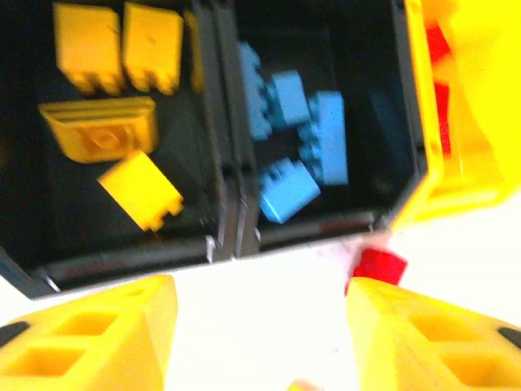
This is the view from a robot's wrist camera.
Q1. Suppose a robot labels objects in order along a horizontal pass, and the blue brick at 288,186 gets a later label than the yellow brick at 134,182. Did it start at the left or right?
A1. left

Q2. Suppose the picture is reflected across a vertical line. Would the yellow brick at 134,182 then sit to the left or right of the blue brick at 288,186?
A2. right

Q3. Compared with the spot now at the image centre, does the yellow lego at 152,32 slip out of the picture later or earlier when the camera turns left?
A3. later

